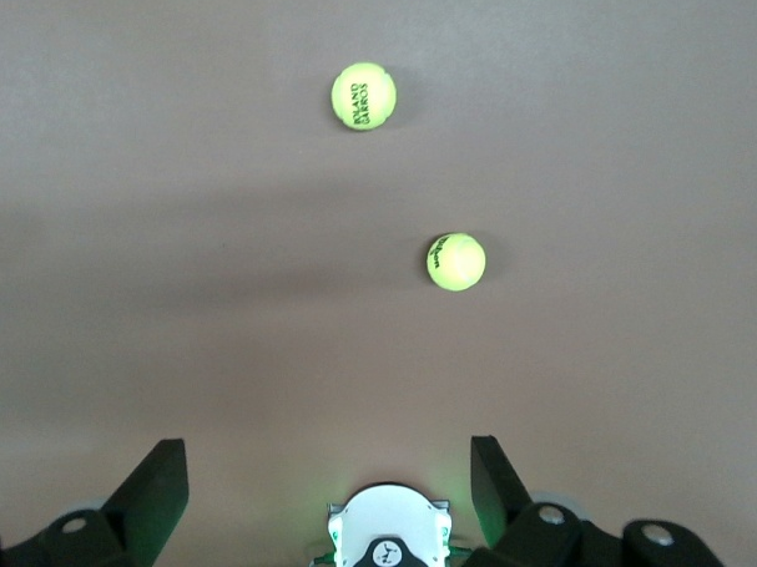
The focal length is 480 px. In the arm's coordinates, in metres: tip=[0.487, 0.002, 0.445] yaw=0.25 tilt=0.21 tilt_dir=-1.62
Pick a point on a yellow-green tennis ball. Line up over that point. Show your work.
Yellow-green tennis ball: at (364, 92)
Spot straight below the gripper: (370, 203)
Error right in the picture ≈ -0.005 m
Error up in the picture ≈ 0.126 m
Picture right, in the arm's axes = (cos(yaw), sin(yaw)) = (cos(0.25), sin(0.25)) = (0.969, 0.247)
Picture up, in the arm's axes = (-sin(yaw), cos(yaw)) = (-0.247, 0.969)
Move = error right × picture right + error up × picture up = -0.005 × (0.969, 0.247) + 0.126 × (-0.247, 0.969) = (-0.036, 0.121) m
New position = tip + move = (0.487, 0.002) + (-0.036, 0.121) = (0.451, 0.123) m
Distance to move = √((-0.036)² + 0.121²) = 0.126 m
Lined up before the move (within 0.02 m)? 0.126 ≥ 0.02, so no
